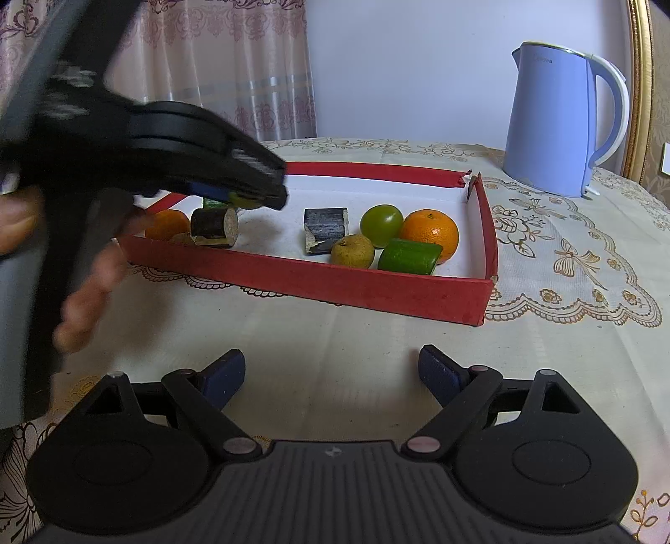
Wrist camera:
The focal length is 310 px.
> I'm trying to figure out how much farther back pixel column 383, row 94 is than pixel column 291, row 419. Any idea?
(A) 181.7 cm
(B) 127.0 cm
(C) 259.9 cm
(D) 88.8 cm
(D)
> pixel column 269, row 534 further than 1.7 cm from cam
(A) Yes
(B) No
(A)
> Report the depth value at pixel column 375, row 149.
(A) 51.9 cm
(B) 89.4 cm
(A)
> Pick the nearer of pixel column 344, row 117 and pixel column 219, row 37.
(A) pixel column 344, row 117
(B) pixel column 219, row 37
(B)
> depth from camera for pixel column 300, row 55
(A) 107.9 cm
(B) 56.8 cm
(A)
